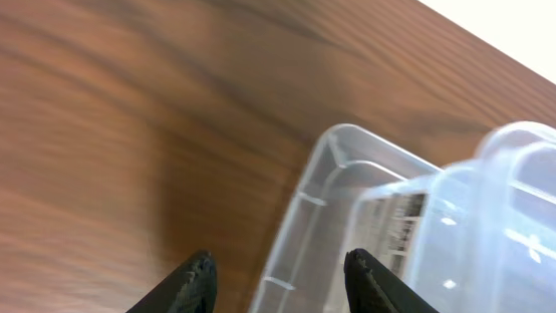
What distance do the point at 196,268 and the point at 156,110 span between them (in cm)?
10.9

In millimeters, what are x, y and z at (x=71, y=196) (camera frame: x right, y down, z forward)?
(-95, 18, 149)

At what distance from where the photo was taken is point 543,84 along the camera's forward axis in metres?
0.256

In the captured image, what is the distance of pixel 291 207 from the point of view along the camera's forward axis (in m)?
0.179

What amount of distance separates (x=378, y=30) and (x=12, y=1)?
0.205 metres

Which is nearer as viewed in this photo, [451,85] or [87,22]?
[87,22]

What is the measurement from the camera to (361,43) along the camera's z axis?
0.210m

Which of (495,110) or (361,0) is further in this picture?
(495,110)

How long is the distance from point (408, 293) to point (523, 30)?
0.820 feet

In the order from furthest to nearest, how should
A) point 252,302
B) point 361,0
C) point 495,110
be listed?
point 495,110 > point 361,0 > point 252,302

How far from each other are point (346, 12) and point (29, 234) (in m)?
0.212

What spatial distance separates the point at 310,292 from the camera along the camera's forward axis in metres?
0.175

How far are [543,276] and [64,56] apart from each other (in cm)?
32.3

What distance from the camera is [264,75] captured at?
187mm

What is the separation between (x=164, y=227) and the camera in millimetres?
159

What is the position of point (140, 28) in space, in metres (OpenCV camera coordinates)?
(-0.073, -0.067, 0.170)

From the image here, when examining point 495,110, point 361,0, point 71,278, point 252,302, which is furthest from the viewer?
point 495,110

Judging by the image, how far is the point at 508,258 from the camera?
214 millimetres

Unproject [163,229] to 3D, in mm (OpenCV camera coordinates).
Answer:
(-56, 35, 159)

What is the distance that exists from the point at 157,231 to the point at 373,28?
0.182 meters

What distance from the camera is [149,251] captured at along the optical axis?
0.155 m

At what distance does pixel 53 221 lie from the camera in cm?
14.5

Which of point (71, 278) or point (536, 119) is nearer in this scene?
point (71, 278)
